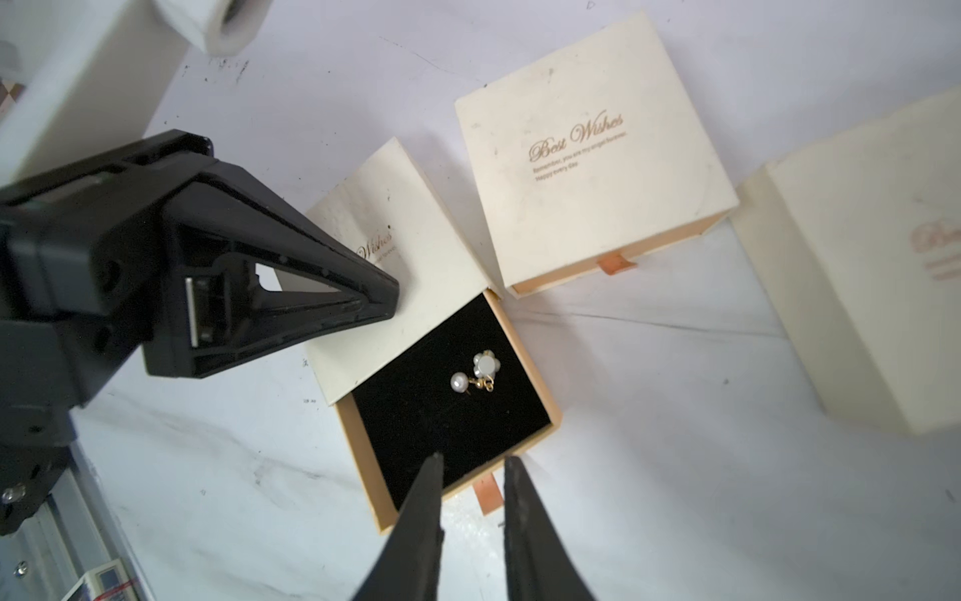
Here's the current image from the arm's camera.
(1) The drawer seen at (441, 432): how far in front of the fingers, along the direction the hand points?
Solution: 5 centimetres
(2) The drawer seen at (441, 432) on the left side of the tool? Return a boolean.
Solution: true
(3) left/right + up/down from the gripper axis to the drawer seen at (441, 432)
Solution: left by 1 centimetre, down by 4 centimetres
